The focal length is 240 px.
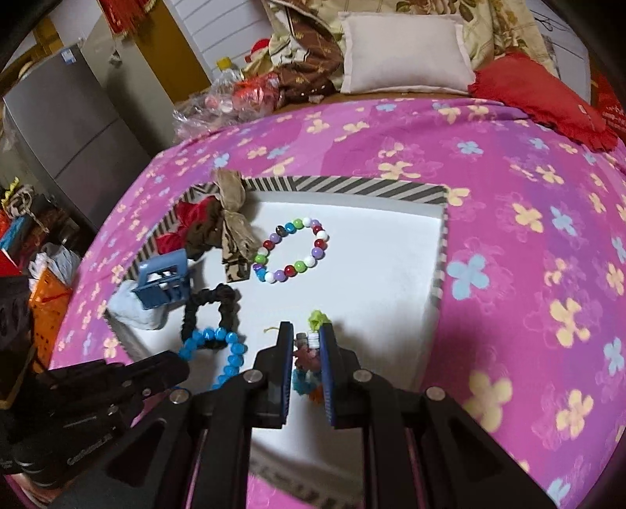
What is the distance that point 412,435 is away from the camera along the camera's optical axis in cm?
6.1

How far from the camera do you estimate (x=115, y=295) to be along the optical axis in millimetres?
221

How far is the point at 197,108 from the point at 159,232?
2.311 feet

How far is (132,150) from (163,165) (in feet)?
2.653

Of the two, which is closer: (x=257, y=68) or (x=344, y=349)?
(x=344, y=349)

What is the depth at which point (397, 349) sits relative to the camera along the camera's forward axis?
5.48 inches

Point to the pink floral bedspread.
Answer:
[528,242]

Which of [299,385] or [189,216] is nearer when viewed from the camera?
[299,385]

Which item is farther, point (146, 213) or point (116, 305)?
point (146, 213)

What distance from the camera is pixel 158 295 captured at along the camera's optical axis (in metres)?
0.207

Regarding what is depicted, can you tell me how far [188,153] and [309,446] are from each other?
74.4cm

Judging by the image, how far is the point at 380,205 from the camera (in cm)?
20.4

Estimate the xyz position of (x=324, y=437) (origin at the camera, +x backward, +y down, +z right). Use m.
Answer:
(-0.122, 0.105, 0.014)

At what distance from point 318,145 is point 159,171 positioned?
1.700 ft

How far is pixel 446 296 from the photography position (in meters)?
0.148

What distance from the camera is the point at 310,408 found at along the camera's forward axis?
0.446 feet

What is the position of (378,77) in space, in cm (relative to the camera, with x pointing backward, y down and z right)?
(-48.6, -53.2, 21.4)

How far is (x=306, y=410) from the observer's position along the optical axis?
13.6cm
